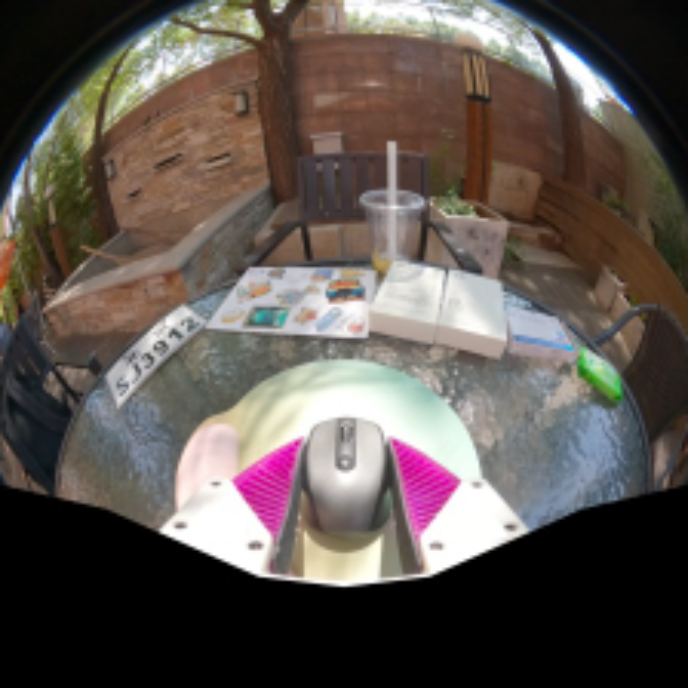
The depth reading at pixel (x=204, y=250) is 57 in.
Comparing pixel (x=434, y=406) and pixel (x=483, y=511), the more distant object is pixel (x=434, y=406).
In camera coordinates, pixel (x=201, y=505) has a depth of 3 in.
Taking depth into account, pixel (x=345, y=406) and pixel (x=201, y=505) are 6 in apart.
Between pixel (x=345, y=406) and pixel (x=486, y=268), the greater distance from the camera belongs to pixel (x=486, y=268).
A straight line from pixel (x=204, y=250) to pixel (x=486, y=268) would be 69 in long.
